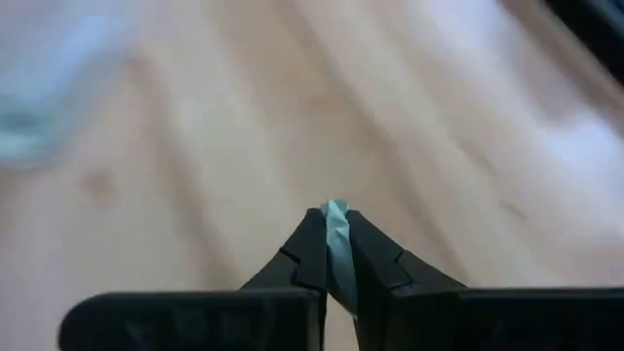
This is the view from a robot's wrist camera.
Operator: Can you tell me whether the pale green-white packet @ (x=336, y=229) or the spot at pixel (x=354, y=40) is closer to the camera?
Robot: That would be the pale green-white packet @ (x=336, y=229).
Operator: how far between the spot at pixel (x=606, y=163) and the pale green-white packet @ (x=336, y=229)
Roughly is fine.
Robot: Best guess: 0.16 m.
Operator: Range to the spot at pixel (x=606, y=163)? Roughly is fine.
Robot: I'd estimate 0.16 m.
Operator: What's the depth to the spot at pixel (x=568, y=197)? Roughly is fine.
Robot: It's roughly 0.16 m from the lens.
